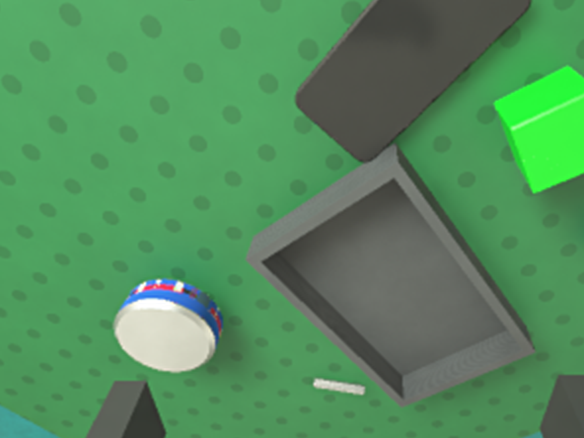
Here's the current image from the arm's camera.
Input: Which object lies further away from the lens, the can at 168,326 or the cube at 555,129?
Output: The can.
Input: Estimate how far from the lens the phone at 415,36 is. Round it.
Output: 11 in.
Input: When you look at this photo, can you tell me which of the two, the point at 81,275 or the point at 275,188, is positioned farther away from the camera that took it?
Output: The point at 81,275.
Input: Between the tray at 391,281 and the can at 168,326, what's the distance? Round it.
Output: 7 in.
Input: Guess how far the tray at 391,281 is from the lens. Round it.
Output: 15 in.
